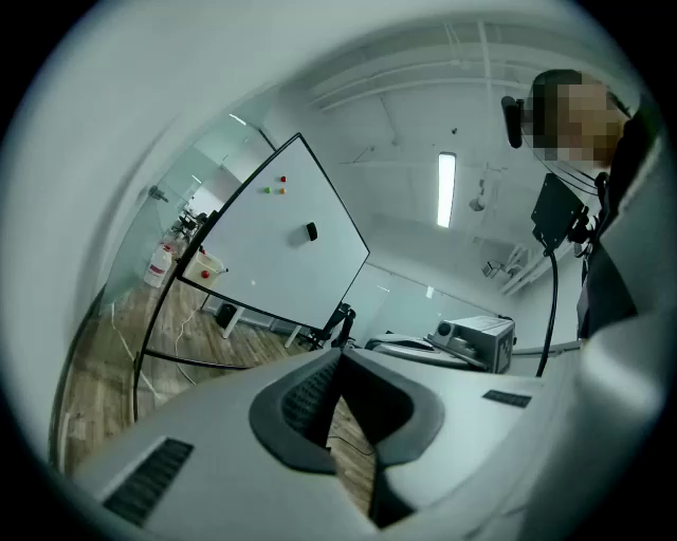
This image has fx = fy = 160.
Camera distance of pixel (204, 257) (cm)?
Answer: roughly 52.1 cm
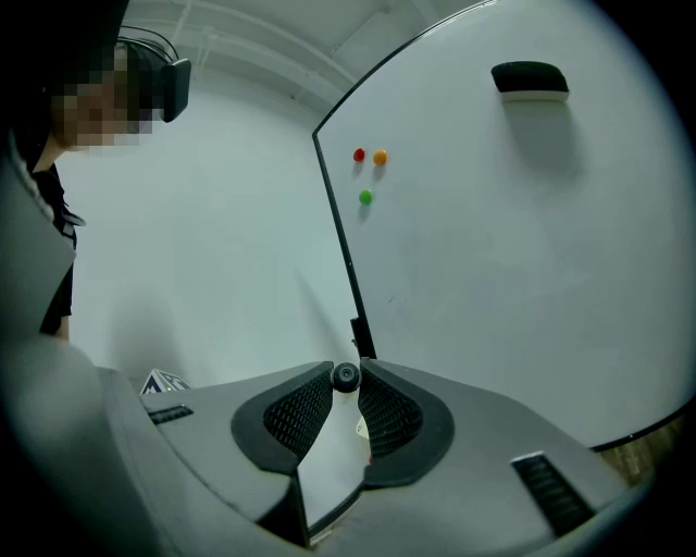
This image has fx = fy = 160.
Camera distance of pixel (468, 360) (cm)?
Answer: roughly 19.1 cm
